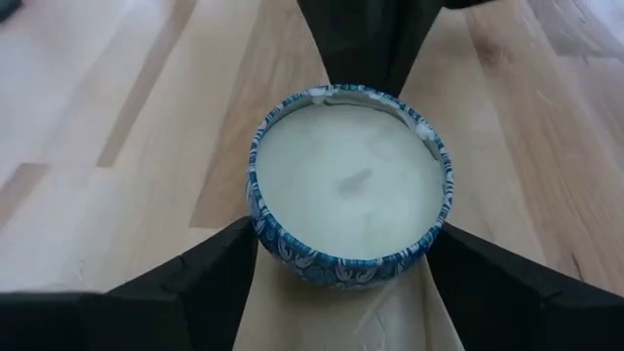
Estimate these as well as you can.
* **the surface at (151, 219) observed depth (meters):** 0.12
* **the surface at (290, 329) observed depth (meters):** 0.10
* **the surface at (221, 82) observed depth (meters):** 0.17
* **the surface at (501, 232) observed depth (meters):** 0.12
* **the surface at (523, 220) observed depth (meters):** 0.12
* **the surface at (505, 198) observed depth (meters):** 0.13
